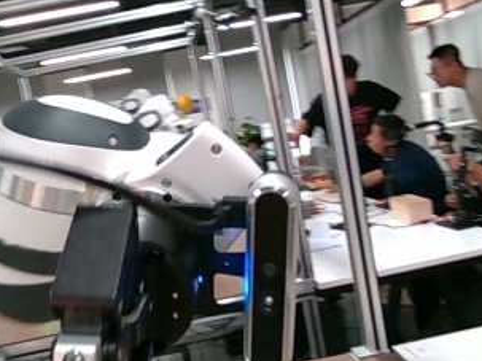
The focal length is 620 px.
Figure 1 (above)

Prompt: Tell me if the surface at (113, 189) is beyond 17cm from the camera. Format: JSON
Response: {"answer": true}

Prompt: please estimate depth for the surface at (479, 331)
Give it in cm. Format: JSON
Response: {"answer_cm": 131.4}

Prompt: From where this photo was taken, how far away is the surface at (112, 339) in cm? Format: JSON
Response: {"answer_cm": 29.5}

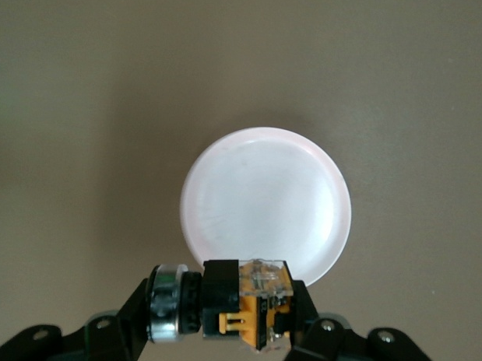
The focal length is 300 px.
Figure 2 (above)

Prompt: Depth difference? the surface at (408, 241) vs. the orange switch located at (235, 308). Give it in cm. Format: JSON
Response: {"answer_cm": 19.0}

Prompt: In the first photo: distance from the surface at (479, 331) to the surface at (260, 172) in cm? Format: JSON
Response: {"answer_cm": 110.4}

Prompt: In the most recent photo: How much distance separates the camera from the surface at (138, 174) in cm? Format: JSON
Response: {"answer_cm": 37.6}

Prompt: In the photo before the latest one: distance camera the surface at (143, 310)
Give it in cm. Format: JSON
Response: {"answer_cm": 33.4}

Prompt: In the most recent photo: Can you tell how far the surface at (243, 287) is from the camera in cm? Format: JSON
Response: {"answer_cm": 13.2}

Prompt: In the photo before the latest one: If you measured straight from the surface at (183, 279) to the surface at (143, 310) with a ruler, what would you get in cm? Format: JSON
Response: {"answer_cm": 2.9}

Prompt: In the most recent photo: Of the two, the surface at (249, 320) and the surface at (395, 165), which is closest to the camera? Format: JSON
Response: {"answer": "surface at (249, 320)"}

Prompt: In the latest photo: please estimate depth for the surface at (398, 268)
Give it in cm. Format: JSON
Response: {"answer_cm": 31.9}

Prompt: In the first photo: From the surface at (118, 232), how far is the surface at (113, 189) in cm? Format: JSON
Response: {"answer_cm": 5.0}

